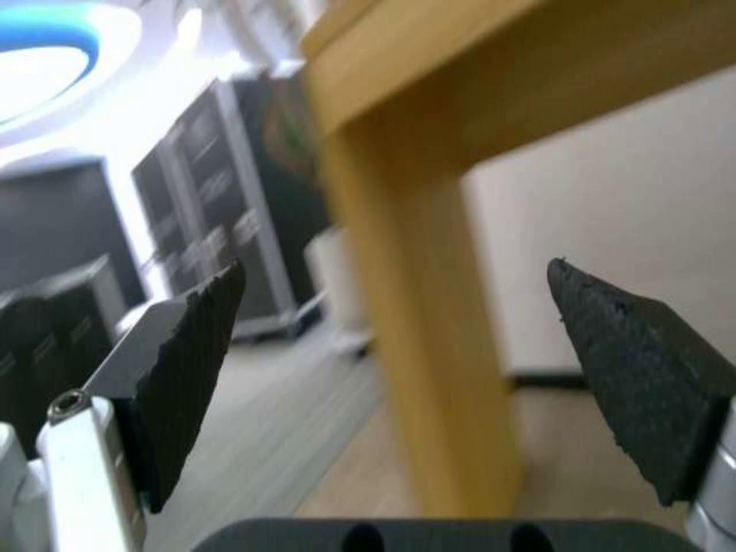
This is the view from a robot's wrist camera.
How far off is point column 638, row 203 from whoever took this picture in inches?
approx. 34.8 inches
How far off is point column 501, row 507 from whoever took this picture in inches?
approx. 32.5 inches
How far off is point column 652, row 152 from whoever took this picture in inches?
approx. 33.2 inches
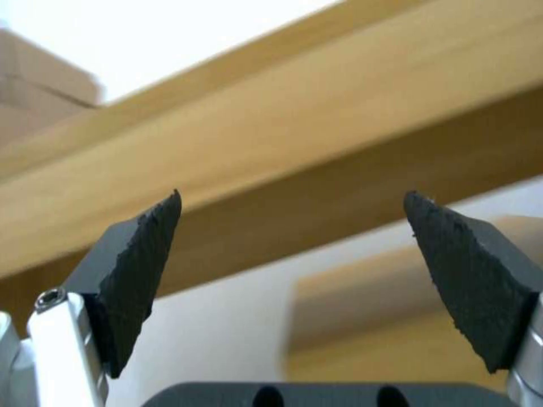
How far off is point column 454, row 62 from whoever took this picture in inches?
approx. 9.2 inches
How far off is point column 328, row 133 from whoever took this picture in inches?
approx. 9.9 inches
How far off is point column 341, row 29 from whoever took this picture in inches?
approx. 9.6 inches
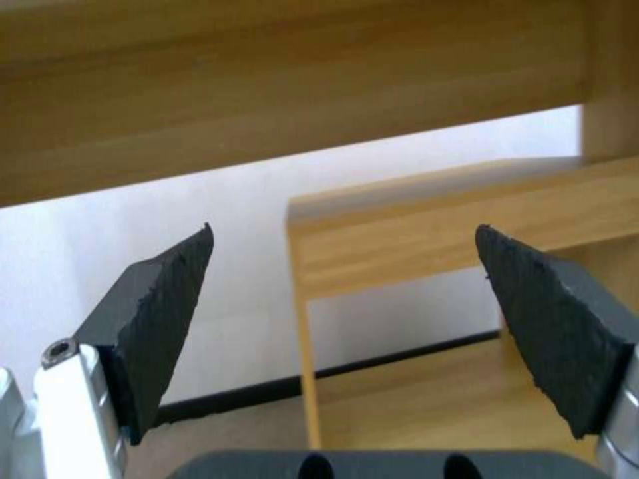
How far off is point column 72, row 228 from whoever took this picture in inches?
approx. 37.1 inches
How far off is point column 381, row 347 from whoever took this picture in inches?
approx. 41.2 inches
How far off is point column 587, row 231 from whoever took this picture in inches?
approx. 18.6 inches
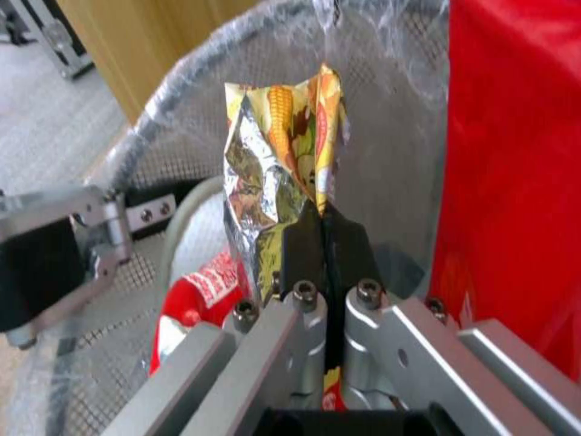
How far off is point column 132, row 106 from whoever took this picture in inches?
approx. 16.2 inches
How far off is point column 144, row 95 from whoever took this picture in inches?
approx. 16.5 inches
